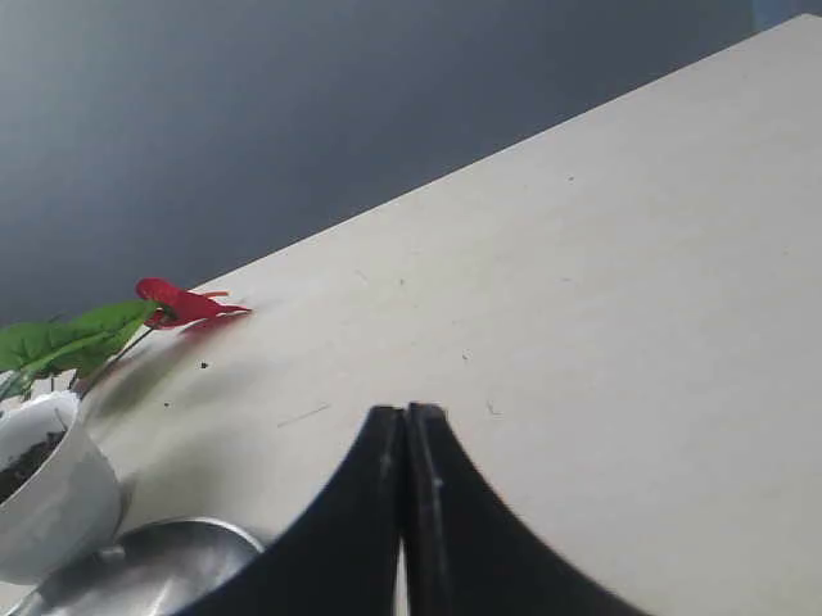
am i left of the pot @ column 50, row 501
True or false?
false
In the gripper frame, how far must I translate up or down so I'm aligned with the pot?
down by 7.5 inches
Would the pot remain out ahead of the end effector after it moves 4 inches forward? True or false?
true
